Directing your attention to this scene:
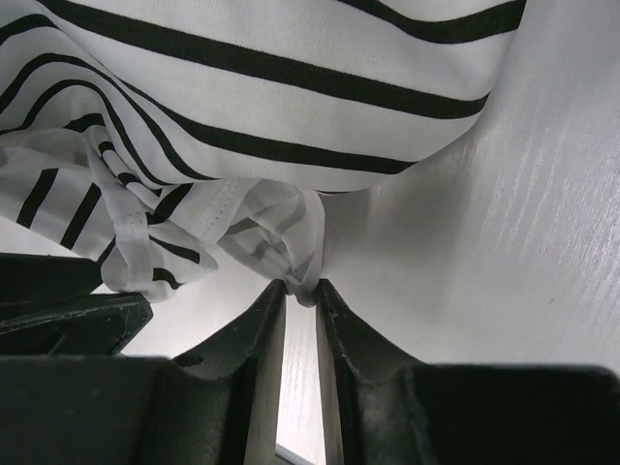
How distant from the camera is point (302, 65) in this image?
0.278 feet

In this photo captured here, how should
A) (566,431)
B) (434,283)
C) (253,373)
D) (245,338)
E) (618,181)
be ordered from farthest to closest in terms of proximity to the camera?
(434,283) → (618,181) → (245,338) → (253,373) → (566,431)

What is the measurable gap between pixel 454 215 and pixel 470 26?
66 mm

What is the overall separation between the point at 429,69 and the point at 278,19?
0.118ft

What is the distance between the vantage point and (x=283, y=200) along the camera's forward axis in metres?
0.139

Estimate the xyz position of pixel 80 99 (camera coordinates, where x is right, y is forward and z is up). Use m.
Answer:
(-0.089, 0.146, 0.053)

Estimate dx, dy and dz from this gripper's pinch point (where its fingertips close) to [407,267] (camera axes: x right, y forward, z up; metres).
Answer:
(0.042, 0.000, 0.008)

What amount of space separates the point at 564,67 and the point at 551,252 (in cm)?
5.7

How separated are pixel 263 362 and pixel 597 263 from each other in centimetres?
11.0

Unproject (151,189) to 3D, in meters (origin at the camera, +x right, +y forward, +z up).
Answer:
(-0.057, 0.137, 0.017)

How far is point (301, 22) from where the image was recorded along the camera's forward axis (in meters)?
0.082

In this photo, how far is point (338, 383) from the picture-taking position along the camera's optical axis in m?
0.067

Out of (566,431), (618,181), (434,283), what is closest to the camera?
(566,431)

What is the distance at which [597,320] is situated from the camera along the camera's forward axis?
0.401 feet

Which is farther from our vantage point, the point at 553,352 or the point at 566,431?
the point at 553,352

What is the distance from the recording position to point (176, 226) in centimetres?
14.5

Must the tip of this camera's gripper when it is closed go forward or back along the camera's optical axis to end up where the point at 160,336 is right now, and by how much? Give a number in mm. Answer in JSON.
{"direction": "forward", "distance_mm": 89}

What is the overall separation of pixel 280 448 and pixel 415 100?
0.198 metres

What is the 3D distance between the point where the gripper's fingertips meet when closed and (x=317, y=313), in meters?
0.012

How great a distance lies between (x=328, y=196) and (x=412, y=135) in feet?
0.220

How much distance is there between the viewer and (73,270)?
0.163 metres

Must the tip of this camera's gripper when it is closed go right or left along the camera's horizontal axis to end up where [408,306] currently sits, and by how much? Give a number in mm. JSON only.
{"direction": "right", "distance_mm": 43}

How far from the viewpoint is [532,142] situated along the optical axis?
11.9cm

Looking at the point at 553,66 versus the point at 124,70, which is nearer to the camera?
the point at 124,70

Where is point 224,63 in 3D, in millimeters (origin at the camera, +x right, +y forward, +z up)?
(-19, 85, 39)

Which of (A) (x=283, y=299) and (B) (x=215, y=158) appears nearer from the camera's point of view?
(B) (x=215, y=158)

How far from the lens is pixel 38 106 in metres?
0.142
